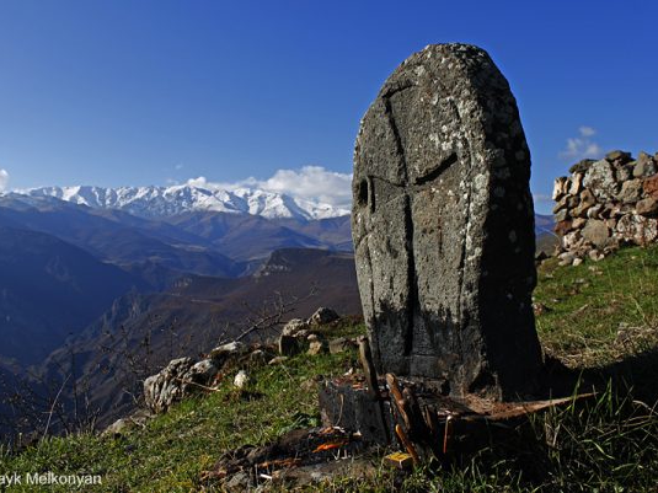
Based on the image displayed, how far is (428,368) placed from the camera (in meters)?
4.96

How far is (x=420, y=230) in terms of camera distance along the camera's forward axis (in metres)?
4.97

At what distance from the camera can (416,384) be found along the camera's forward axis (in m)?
4.85

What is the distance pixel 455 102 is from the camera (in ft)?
15.0

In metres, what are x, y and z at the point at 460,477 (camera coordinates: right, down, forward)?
(0.77, 1.35, 3.44)

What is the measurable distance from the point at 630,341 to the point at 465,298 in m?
2.36

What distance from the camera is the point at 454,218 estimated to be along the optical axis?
458cm

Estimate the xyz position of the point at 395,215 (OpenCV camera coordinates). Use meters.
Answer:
(0.59, -0.27, 5.24)

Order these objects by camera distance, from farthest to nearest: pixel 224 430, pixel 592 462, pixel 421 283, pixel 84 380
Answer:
pixel 84 380
pixel 224 430
pixel 421 283
pixel 592 462

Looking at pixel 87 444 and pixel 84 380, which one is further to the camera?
pixel 84 380

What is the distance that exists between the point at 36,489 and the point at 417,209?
4.22m

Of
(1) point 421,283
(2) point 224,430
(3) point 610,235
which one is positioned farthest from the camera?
(3) point 610,235

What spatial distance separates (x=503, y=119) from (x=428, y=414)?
2.24 m

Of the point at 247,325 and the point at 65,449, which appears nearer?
the point at 65,449

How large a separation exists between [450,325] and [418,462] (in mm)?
1365

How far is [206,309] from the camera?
2940 inches

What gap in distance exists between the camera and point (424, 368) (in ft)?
16.4

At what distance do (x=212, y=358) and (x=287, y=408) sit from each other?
12.6 feet

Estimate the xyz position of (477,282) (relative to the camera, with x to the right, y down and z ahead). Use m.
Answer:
(1.11, 0.27, 4.39)

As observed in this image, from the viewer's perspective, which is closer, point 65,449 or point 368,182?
point 368,182

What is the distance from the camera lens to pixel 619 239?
14.3 metres

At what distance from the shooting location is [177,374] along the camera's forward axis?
9626 mm

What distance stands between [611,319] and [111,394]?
4635 centimetres
